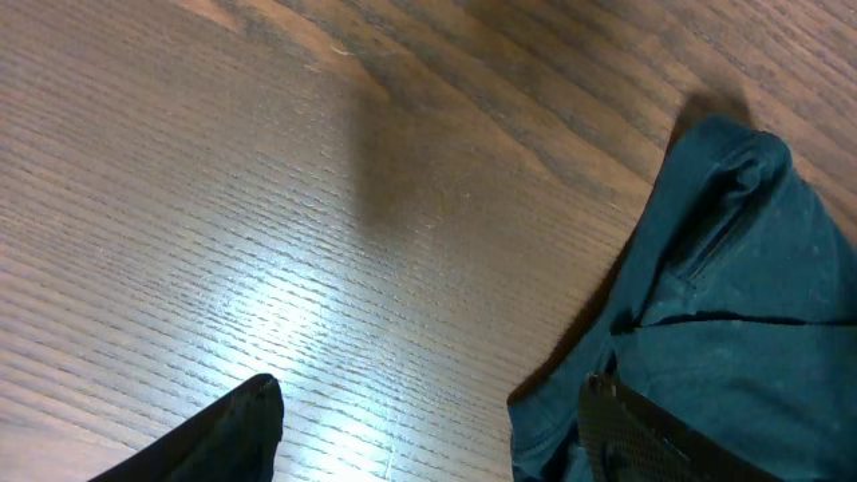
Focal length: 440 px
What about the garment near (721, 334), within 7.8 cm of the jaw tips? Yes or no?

no

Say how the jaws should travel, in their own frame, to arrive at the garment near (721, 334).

right: 13.8 cm / down: 5.7 cm / forward: 9.4 cm

